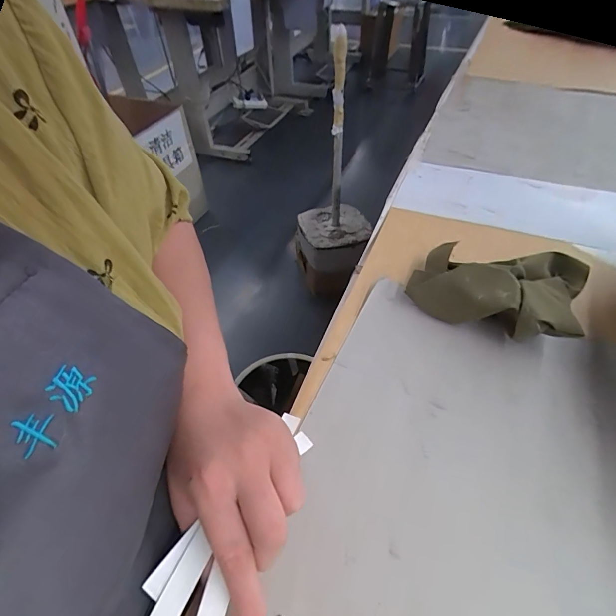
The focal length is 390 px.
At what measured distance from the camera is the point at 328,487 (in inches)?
11.11

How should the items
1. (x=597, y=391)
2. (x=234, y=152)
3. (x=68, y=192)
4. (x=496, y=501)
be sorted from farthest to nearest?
(x=234, y=152) → (x=597, y=391) → (x=496, y=501) → (x=68, y=192)

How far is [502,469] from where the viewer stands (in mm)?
285

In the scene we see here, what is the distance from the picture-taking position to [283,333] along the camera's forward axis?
1574 mm

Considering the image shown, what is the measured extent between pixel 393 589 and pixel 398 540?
2.7 centimetres

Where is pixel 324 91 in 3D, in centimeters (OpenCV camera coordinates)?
(9.5, -126.5, 230.2)

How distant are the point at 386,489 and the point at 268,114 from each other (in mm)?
2119

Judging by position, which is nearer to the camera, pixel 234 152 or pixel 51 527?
pixel 51 527

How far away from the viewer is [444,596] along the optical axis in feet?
0.783

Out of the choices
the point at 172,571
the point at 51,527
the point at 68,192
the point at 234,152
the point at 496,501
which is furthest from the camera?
the point at 234,152

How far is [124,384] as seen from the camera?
0.195m

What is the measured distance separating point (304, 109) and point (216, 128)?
531 mm

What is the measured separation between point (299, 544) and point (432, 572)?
0.279ft

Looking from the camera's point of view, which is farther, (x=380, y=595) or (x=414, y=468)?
(x=414, y=468)

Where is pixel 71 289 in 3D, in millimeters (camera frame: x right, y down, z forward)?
(-106, -8, 176)

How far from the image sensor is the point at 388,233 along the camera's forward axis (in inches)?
20.41

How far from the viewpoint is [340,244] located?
1299 millimetres

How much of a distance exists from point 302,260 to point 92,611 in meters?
1.290

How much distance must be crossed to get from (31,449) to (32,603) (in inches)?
2.29

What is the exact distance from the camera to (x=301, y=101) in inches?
86.44

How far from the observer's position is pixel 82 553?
17.0 cm

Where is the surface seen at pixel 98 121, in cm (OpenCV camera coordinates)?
(-11.6, -10.3, 21.8)
